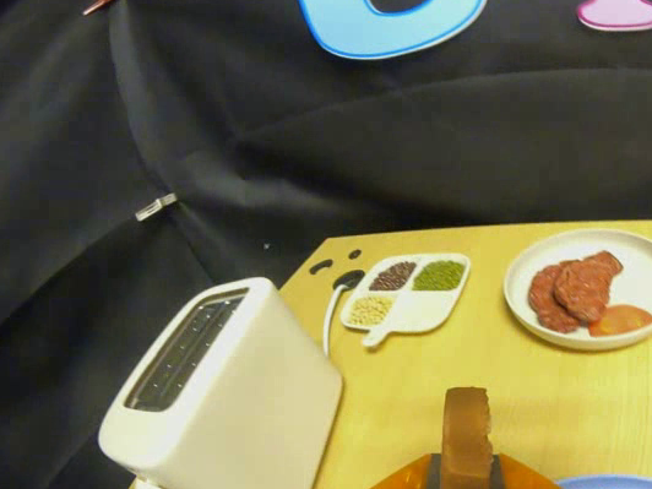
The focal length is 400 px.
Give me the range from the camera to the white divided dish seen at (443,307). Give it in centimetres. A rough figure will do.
43 cm

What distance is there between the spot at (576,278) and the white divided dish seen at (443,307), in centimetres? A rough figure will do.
15 cm

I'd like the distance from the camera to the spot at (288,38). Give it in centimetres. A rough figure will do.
61 cm

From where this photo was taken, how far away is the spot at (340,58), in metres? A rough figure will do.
0.59 m

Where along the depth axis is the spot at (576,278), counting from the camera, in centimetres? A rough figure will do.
35 cm

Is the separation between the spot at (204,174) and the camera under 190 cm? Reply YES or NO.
YES

